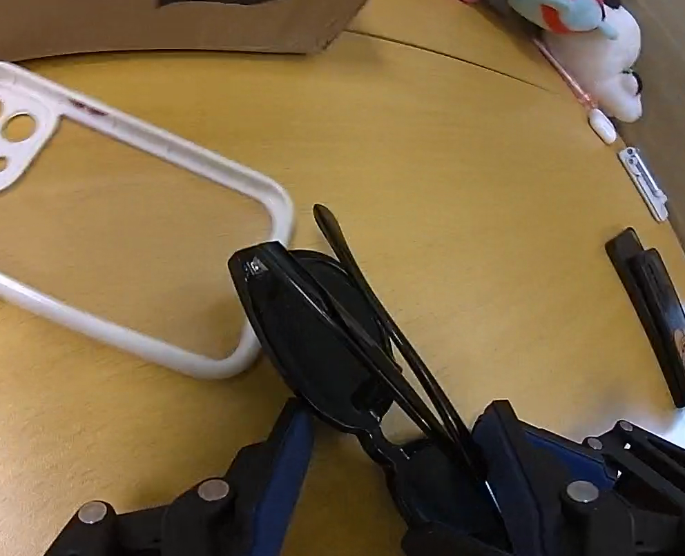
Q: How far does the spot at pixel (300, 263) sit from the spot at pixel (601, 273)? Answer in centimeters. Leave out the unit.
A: 25.2
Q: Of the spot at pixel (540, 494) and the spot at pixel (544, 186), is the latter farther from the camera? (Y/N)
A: Y.
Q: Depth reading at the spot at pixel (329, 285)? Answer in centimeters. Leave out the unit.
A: 11.9
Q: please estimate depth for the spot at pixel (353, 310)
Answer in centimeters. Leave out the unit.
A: 11.8
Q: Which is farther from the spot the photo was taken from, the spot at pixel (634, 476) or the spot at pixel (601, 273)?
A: spot at pixel (601, 273)
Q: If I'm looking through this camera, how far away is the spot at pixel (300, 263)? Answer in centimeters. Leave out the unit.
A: 11.5
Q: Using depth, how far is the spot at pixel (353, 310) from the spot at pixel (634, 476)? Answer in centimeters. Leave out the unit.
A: 11.9
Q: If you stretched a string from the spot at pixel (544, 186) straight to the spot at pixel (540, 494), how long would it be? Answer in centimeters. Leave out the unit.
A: 25.8
